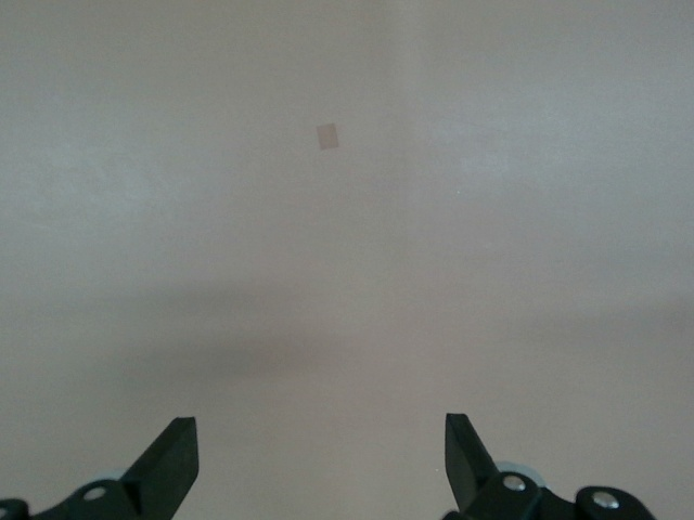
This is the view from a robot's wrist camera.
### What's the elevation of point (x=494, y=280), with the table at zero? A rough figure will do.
0 inches

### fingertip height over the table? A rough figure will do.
15 inches

